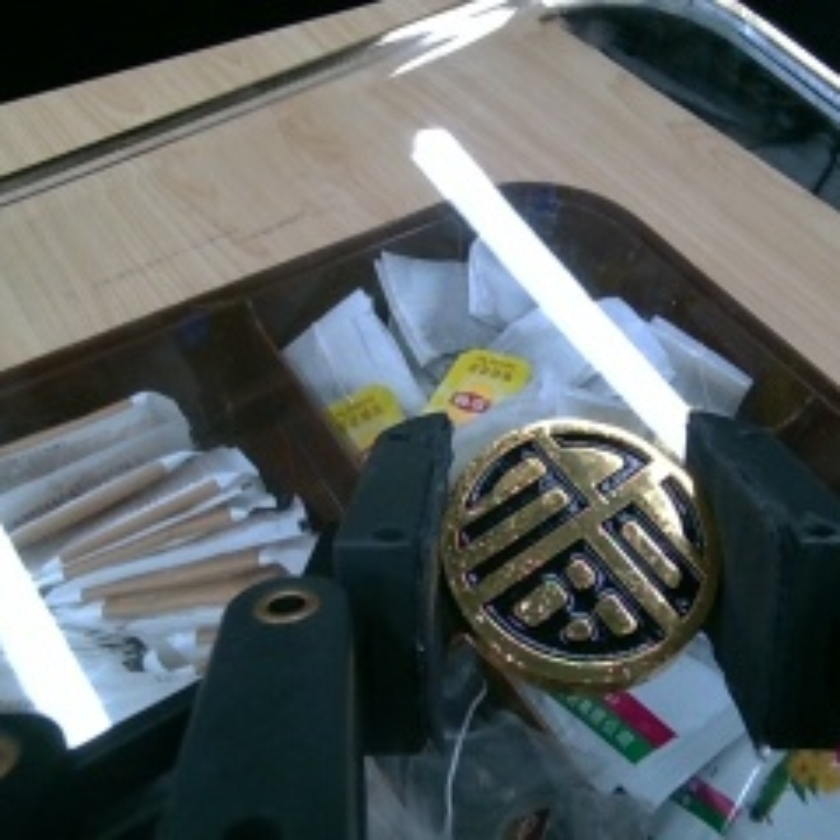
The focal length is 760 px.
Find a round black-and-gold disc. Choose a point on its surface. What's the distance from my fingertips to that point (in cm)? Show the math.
Where the fingertips would meet: at (562, 464), depth ~ 11.2 cm
Round black-and-gold disc: at (579, 561), depth ~ 8.8 cm
Ahead = object depth - fingertip depth = 8.8 - 11.2 = -2.4 cm
Right of the fingertips ~ 0.0 cm
Down from the fingertips ~ 1.0 cm
Total distance = sqrt(ahead**2 + right**2 + down**2) = sqrt((-2.4)**2 + 0.0**2 + 1.0**2) = 2.6 cm
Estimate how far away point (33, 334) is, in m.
0.294
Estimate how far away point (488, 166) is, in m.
0.380
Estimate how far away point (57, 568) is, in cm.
19.7
